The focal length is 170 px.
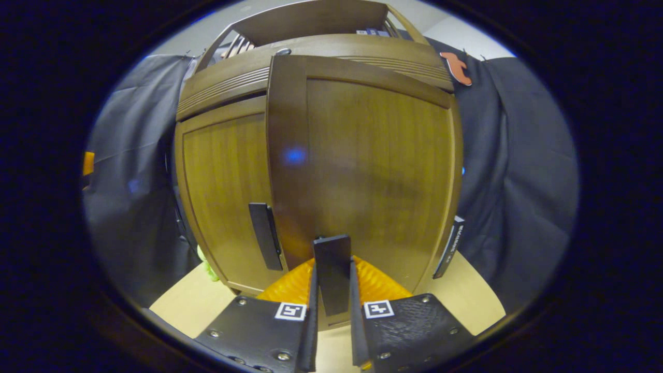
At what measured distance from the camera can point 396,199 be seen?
154 mm

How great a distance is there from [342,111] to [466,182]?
727 mm

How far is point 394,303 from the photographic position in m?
0.065

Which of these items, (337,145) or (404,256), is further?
(404,256)

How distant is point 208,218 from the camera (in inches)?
6.36

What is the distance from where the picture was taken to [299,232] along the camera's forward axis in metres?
0.133

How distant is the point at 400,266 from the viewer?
0.186 metres

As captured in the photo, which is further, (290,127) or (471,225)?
(471,225)

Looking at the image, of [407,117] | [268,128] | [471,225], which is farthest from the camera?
[471,225]

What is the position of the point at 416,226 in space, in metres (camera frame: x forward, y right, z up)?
(0.171, 0.098, -0.046)

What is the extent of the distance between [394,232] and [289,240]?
0.353 feet

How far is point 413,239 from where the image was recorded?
0.176 meters

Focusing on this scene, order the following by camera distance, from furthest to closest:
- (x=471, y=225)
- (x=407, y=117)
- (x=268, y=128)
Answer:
(x=471, y=225) > (x=407, y=117) > (x=268, y=128)

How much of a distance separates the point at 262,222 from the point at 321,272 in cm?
7.2

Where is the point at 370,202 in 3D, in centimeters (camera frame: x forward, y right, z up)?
(14.6, 3.5, -1.2)

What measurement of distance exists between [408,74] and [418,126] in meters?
0.133

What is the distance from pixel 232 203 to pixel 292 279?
10.5cm

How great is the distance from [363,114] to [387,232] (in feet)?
0.428

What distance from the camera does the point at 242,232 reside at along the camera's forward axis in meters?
0.168

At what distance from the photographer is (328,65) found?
99mm

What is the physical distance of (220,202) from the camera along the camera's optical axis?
5.92 inches

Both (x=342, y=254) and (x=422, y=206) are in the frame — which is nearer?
(x=342, y=254)

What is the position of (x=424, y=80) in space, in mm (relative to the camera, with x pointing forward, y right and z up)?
(170, 140, 188)
